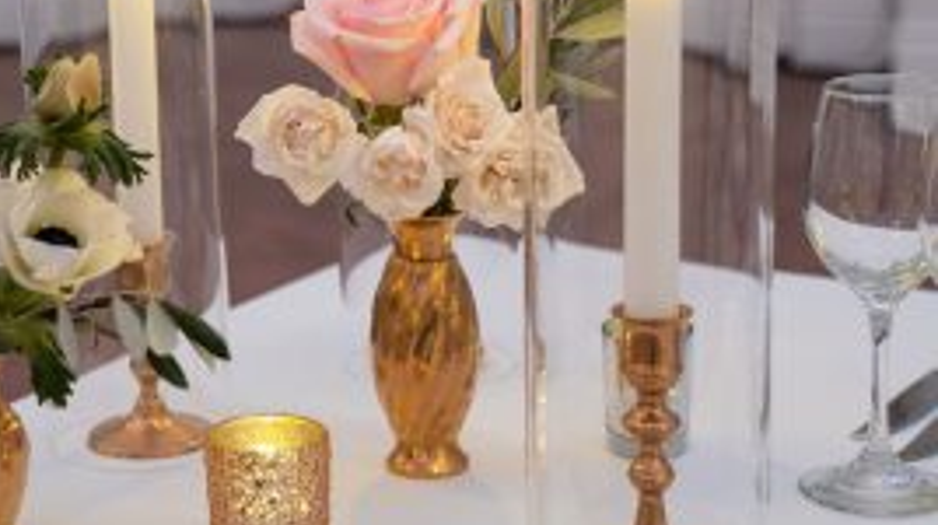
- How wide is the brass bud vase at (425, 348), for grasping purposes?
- about 5 cm
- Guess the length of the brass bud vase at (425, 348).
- about 12 cm
